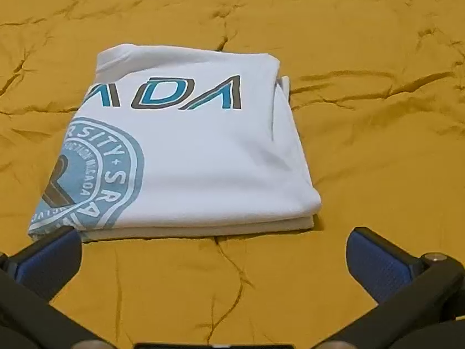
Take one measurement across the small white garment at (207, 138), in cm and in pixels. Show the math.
Physical size ≈ 22.5 cm
Opposite edges: (63, 143), (298, 136)
Size in the image = √((298 - 63)² + (143 - 136)²) = 235 px
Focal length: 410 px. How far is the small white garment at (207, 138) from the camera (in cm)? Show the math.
Depth = focal length · physical size / size in the image = 410 · 22.5 / 235 = 39.3 cm
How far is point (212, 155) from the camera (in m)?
0.357
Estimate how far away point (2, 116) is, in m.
0.501
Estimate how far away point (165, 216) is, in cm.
30.8
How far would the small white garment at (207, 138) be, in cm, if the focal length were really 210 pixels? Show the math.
Depth = focal length · physical size / size in the image = 210 · 22.5 / 235 = 20.1 cm
